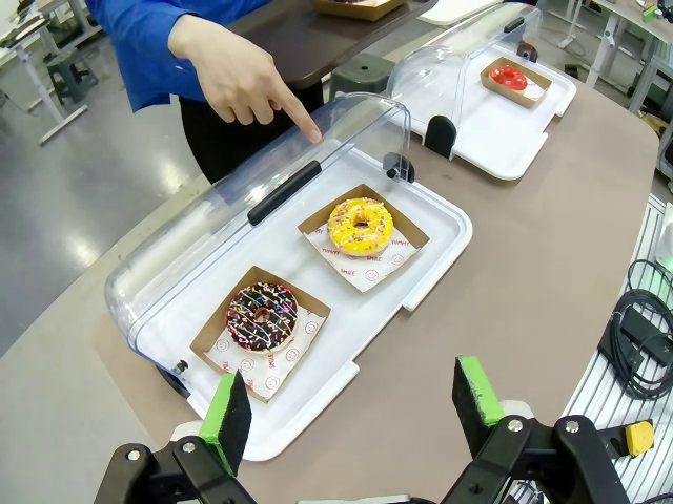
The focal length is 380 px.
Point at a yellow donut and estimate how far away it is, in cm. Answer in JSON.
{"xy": [361, 223], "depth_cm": 56.9}
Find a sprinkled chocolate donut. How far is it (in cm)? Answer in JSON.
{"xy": [263, 310], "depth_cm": 46.9}
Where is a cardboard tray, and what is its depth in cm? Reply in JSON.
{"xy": [531, 74], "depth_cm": 74.5}
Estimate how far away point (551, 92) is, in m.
0.740
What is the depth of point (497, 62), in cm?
76.8
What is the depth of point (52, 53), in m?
2.901
